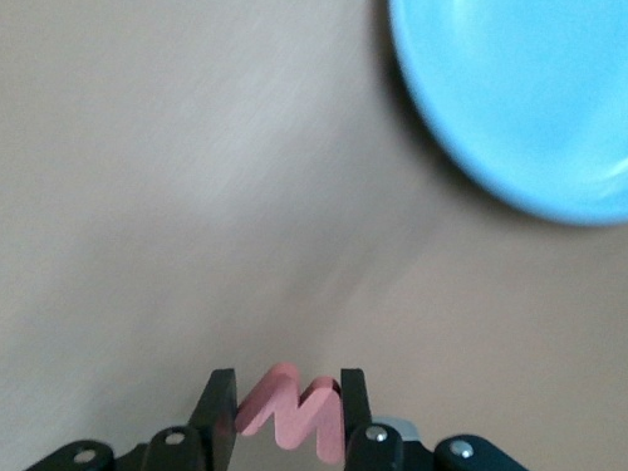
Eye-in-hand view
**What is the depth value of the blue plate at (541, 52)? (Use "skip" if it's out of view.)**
It's 22.5 cm away.

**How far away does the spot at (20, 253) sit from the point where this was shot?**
Roughly 20.3 cm from the viewpoint.

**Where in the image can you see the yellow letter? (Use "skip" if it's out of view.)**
skip

